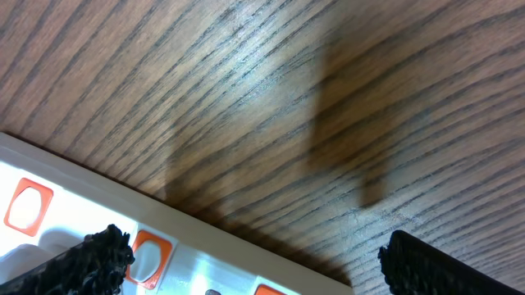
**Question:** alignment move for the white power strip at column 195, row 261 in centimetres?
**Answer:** 2.6 cm to the left, then 1.5 cm down.

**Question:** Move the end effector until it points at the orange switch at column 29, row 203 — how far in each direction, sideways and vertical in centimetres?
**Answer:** 9.3 cm to the left, then 0.5 cm up.

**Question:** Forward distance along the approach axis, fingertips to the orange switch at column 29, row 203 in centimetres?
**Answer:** ~1.5 cm.

